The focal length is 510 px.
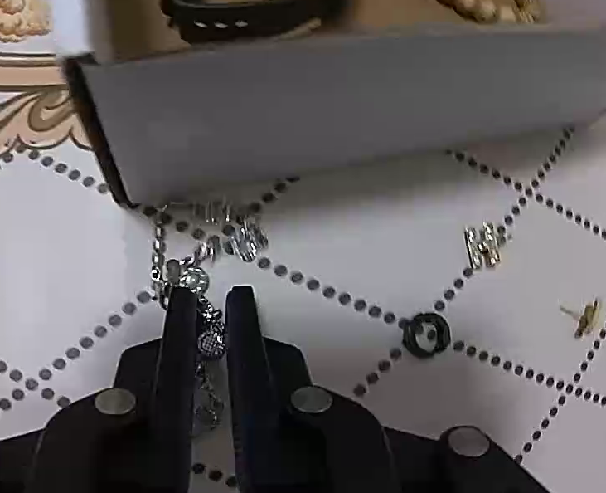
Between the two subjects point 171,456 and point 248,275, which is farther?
point 248,275

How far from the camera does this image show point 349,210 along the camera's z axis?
0.486 feet

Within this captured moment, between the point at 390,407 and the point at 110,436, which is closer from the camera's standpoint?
the point at 110,436

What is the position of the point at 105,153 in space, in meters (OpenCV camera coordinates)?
(-0.041, -0.019, 0.099)

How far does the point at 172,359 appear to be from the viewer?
0.094 metres

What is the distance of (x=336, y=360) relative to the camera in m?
0.138

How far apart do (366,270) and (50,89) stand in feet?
0.359

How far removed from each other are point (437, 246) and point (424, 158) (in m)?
0.028

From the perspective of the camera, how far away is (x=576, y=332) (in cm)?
15.7

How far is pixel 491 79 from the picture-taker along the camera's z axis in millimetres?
110

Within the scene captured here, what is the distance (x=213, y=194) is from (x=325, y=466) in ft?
0.287

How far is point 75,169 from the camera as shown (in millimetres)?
133

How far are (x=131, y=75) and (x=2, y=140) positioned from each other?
8.4 cm

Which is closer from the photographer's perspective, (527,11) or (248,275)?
(248,275)

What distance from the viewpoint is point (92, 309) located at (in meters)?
0.126

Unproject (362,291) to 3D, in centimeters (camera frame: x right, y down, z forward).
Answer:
(1.7, 1.3, 14.4)

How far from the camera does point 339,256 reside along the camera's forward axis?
0.473 ft

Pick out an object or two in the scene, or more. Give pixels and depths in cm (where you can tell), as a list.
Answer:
- white cardboard box [368, 111]: 11.1 cm
- thin silver chain [212, 240]
- black ring [426, 335]
